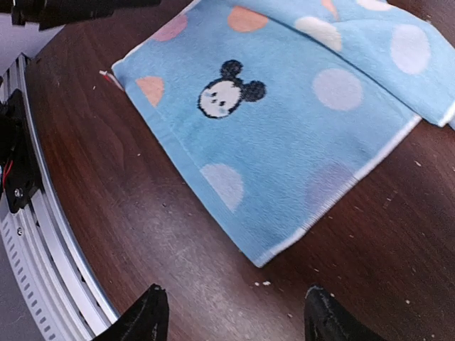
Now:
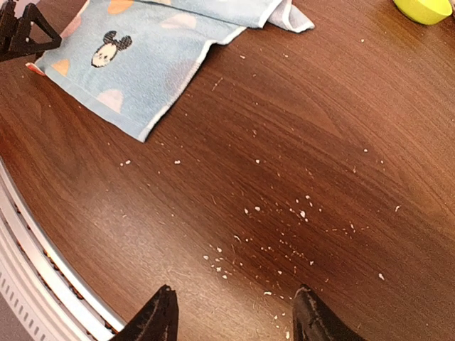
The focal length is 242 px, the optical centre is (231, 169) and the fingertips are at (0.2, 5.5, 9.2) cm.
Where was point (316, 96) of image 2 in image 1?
out of view
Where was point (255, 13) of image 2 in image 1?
[439, 107]
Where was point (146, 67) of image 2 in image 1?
[282, 150]
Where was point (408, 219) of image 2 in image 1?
out of view
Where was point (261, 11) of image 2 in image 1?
[446, 105]
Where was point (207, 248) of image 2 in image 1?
out of view
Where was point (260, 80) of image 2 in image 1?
[430, 203]
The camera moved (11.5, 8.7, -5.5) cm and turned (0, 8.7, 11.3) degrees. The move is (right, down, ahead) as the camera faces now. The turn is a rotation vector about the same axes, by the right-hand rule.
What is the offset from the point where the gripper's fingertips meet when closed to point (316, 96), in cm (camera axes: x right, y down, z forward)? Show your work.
Match in image 1: out of view, so can't triangulate
Estimated depth: about 22.7 cm
Right of the camera: about 8.7 cm
Down from the camera: about -7.4 cm
From the fingertips = (right, down, depth) - fingertips = (8.7, -7.4, 22.7) - (0.2, 5.5, 9.2) = (8.5, -12.9, 13.5) cm
Would the fingertips close on that exact spot? no
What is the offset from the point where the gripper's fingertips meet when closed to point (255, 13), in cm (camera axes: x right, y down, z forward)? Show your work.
Match in image 1: (439, 107)
Lens distortion: too large to triangulate
Estimated depth: about 22.7 cm
Right of the camera: about 2.7 cm
Down from the camera: about -17.1 cm
From the fingertips = (right, down, depth) - fingertips = (2.7, -17.1, 22.7) - (0.2, 5.5, 9.2) = (2.5, -22.6, 13.5) cm
Would the fingertips close on that exact spot? no
